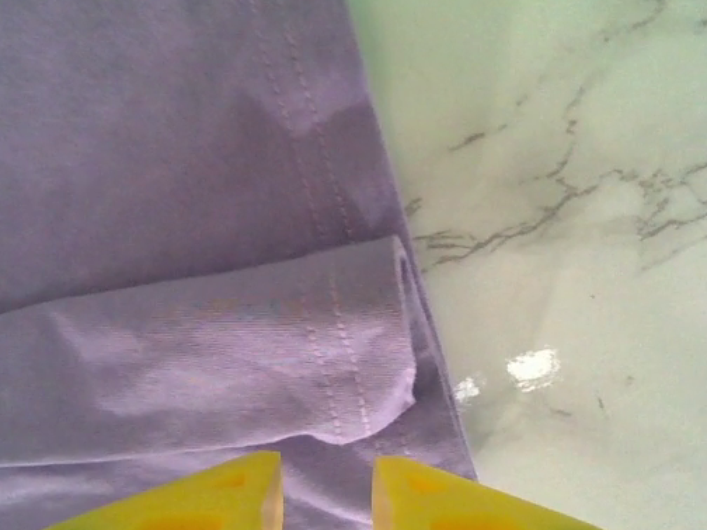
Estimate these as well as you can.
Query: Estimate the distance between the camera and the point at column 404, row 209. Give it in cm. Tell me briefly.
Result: Roughly 13.6 cm from the viewpoint.
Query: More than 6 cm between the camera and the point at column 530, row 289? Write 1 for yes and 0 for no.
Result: 1
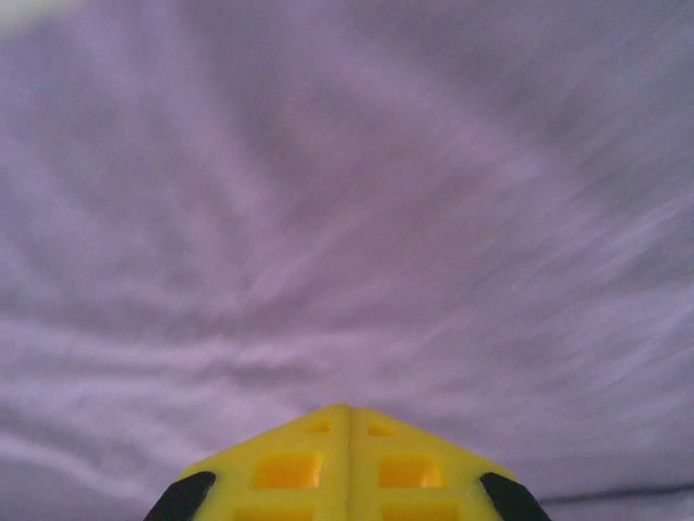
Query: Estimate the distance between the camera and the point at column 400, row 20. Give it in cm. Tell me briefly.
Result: Roughly 9.3 cm from the viewpoint.
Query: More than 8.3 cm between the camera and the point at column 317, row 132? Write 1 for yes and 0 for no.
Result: 1
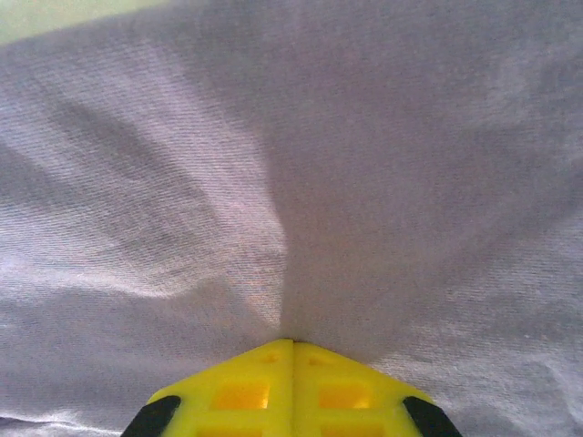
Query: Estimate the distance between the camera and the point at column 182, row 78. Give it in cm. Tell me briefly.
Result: Roughly 6.6 cm from the viewpoint.
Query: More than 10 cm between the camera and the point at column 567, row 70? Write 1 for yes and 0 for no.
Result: 0
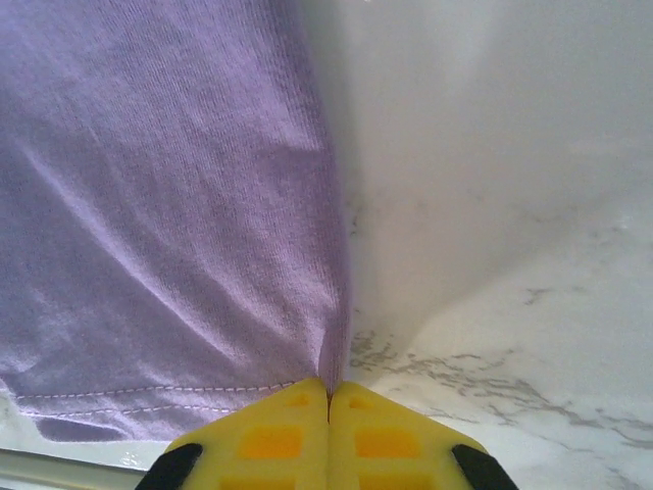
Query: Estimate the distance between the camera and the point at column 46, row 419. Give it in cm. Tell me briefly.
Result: Roughly 13.5 cm from the viewpoint.
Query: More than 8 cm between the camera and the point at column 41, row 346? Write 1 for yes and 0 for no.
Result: 1
